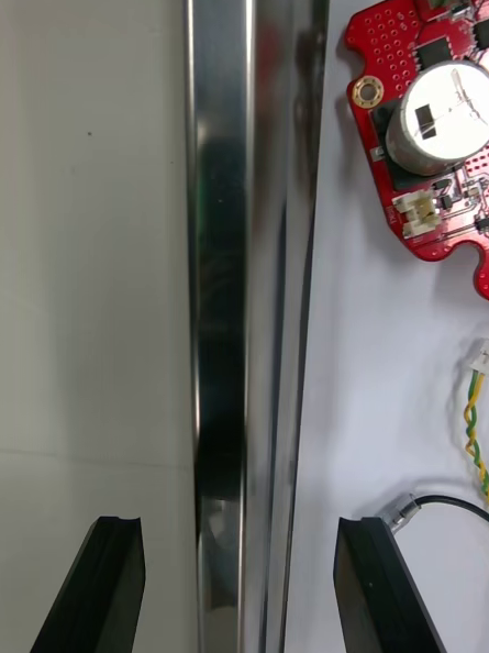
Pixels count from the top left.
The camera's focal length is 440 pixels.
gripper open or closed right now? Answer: The gripper is open, with a wide gap between its two black fingers.
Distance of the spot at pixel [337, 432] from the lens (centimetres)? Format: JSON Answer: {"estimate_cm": 11.8}
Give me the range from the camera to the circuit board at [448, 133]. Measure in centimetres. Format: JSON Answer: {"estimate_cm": 6.9}
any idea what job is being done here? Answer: It looks like some kind of electronics handling or cable work, but the exact task isn't clear from this frame.
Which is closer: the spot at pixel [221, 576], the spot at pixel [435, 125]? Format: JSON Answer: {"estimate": "spot at pixel [435, 125]"}
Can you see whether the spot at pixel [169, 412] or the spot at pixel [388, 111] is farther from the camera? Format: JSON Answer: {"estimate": "spot at pixel [169, 412]"}
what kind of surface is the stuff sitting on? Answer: Plain white or light grey surface
